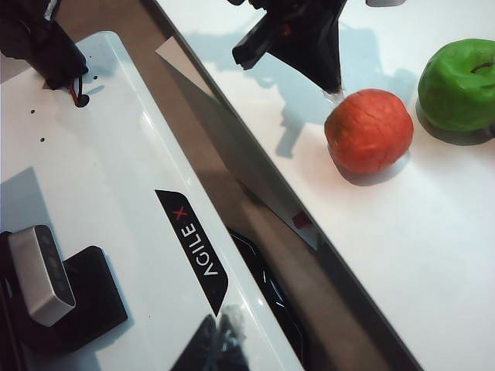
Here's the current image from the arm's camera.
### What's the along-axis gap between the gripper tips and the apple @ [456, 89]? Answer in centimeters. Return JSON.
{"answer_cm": 23}

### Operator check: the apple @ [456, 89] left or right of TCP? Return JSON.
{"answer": "right"}

